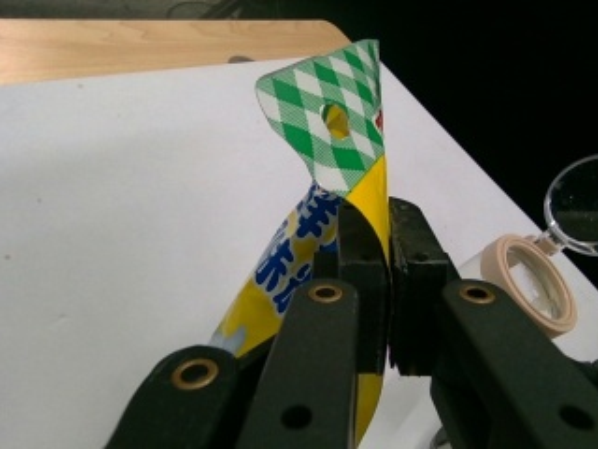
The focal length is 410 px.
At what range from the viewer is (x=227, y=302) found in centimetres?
26.5

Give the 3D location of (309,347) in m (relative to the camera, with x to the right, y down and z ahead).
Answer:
(0.002, 0.018, 0.061)

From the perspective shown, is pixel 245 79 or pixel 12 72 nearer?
pixel 12 72

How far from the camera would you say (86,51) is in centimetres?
36.3

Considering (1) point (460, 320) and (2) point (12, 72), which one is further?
(2) point (12, 72)

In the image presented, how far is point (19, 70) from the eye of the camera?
1.049ft

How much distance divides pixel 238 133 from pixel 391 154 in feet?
0.62

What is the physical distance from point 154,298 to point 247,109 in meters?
0.21

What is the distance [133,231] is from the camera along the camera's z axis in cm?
26.4

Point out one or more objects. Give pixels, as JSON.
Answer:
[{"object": "pouch", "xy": [337, 141]}]

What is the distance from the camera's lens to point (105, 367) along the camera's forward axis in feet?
0.70

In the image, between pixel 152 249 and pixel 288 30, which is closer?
pixel 152 249

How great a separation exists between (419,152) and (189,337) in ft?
1.20

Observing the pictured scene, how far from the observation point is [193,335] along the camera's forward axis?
0.24 metres

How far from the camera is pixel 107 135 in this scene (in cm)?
29.7

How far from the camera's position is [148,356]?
0.23 m

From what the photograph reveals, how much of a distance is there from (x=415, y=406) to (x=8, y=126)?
1.071ft

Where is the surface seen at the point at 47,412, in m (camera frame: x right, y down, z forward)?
(-0.114, 0.085, 0.194)
